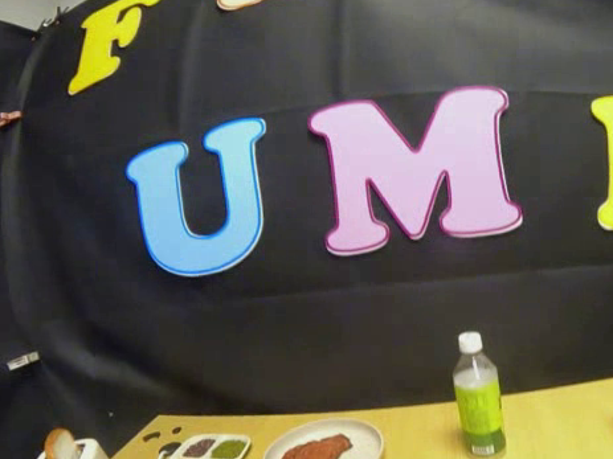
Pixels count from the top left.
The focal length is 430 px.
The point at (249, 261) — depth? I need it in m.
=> 0.881
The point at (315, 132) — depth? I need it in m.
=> 0.848
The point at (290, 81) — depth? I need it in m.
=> 0.866
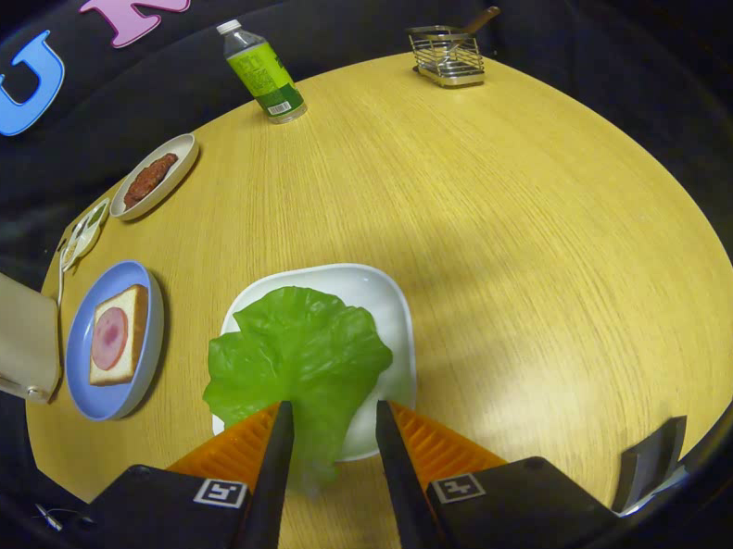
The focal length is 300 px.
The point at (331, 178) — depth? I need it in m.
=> 0.293
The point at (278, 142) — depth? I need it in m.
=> 0.367
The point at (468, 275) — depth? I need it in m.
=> 0.205
